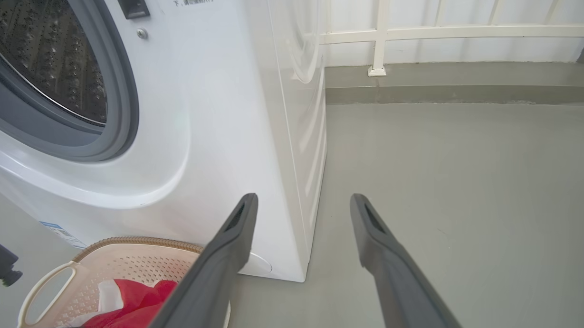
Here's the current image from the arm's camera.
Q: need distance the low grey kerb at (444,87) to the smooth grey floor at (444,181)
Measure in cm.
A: ~44.9 centimetres.
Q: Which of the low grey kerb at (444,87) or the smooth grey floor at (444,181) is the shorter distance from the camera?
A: The smooth grey floor.
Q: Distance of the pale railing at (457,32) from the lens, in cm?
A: ~78.5 centimetres.
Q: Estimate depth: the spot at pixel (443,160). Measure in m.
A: ~0.615 metres.
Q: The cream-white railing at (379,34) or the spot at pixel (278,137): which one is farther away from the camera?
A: The cream-white railing at (379,34).
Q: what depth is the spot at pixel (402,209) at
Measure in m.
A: ~0.516 metres.
